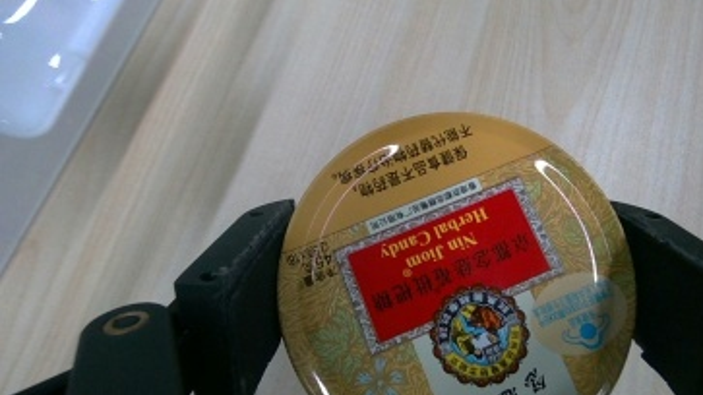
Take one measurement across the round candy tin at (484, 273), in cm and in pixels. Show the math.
Real size ≈ 6.6 cm
Endpoints: (279, 273), (632, 273)
Size in pixels = 632 - 279 = 353 px
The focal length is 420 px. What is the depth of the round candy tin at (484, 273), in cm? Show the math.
Distance = focal length × real size / size in pixels = 420 × 6.6 / 353 = 7.9 cm
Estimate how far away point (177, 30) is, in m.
0.171
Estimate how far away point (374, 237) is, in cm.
7.8
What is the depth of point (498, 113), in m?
0.160
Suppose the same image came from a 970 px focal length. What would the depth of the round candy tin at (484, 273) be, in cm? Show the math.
Distance = focal length × real size / size in pixels = 970 × 6.6 / 353 = 18.1 cm
